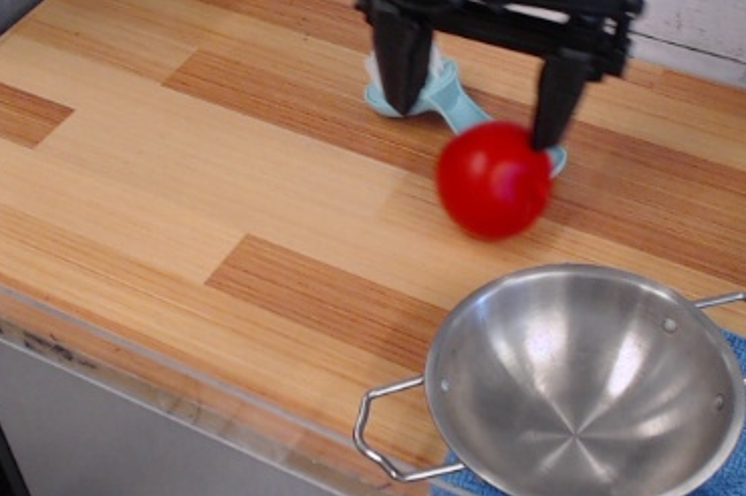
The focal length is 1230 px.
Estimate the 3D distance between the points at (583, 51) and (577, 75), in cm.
0.9
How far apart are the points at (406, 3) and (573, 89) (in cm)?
6.6
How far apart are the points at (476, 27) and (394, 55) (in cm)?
3.2
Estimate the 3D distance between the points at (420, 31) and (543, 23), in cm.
4.6
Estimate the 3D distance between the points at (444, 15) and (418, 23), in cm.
1.0
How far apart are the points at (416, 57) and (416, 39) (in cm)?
1.0
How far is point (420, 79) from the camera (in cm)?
46.6
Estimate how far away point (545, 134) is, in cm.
43.9
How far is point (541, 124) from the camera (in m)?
0.44
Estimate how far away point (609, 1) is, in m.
0.41
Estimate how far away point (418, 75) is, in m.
0.46
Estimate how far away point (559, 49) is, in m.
0.42
